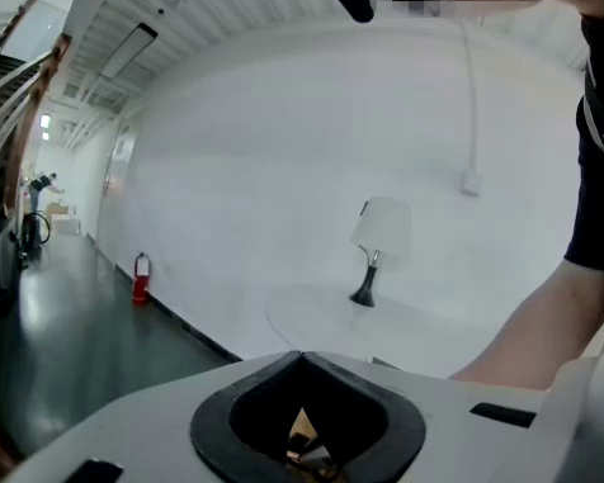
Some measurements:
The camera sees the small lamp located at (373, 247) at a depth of 54.1 centimeters.
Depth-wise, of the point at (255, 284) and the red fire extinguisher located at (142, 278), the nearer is the point at (255, 284).
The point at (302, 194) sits 94.2 centimeters from the camera.
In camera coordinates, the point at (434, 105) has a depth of 72.1 centimeters.
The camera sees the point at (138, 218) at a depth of 156.1 centimeters.
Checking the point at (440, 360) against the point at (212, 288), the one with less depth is the point at (440, 360).
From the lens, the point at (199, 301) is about 117.8 centimeters away.
